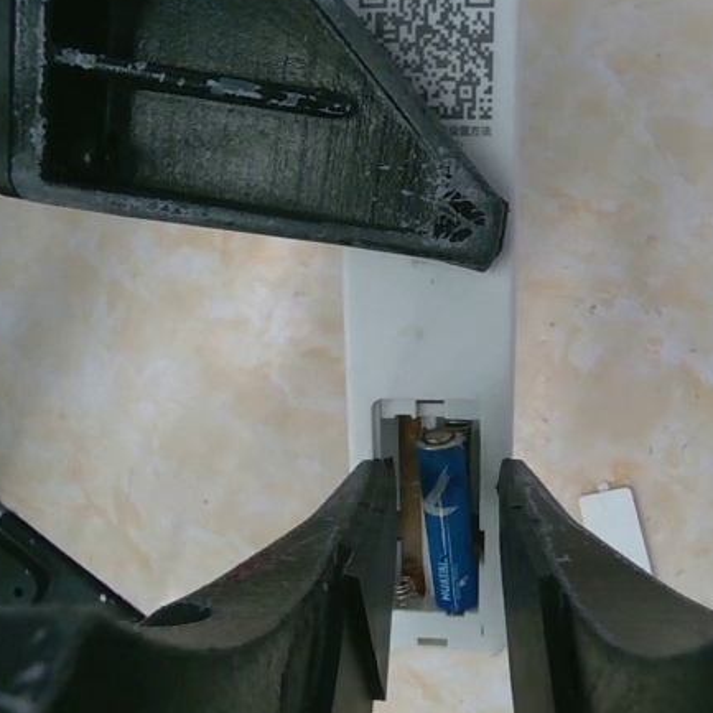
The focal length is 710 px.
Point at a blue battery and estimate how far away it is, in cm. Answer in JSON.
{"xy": [445, 481], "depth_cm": 15.1}
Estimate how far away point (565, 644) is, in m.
0.067
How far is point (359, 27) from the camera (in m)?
0.122
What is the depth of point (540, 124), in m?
0.320
